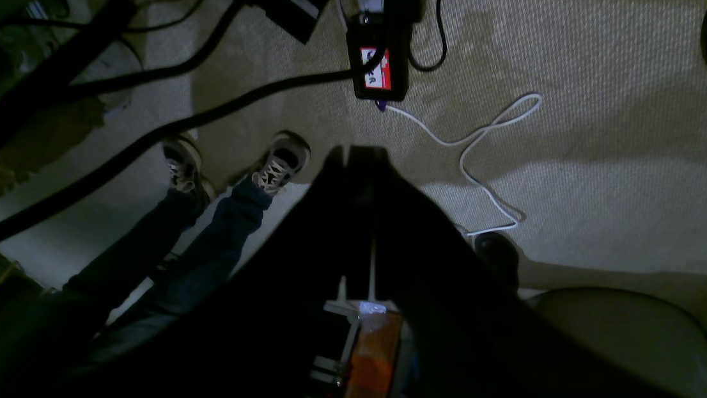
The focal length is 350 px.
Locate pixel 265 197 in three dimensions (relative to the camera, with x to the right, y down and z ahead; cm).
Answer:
(-26.0, -0.5, 105.0)

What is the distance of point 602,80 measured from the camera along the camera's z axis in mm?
605

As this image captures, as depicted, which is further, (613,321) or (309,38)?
(613,321)

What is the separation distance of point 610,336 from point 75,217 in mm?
2227

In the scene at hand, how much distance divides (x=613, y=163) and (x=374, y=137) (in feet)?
1.703

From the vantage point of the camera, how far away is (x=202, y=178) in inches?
46.68

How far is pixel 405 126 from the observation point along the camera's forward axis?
0.801 m

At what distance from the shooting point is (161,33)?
2.678 ft

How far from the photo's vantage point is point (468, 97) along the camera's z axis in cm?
70.6

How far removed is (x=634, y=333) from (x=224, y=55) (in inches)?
48.86

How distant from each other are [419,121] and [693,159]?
1.769 ft

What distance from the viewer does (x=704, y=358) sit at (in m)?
0.835

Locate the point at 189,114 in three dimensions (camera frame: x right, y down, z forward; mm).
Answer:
(-452, -232, 985)

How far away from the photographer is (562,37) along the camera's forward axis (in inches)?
22.75

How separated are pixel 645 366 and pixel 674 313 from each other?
0.227m

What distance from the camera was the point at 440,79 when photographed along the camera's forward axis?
0.697 metres

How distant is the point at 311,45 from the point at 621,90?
1.932ft

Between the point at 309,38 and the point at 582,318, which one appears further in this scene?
the point at 582,318

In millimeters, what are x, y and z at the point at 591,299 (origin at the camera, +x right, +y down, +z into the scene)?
(707, 297, 1007)

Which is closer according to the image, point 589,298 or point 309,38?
point 309,38

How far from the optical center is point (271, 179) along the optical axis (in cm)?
96.3
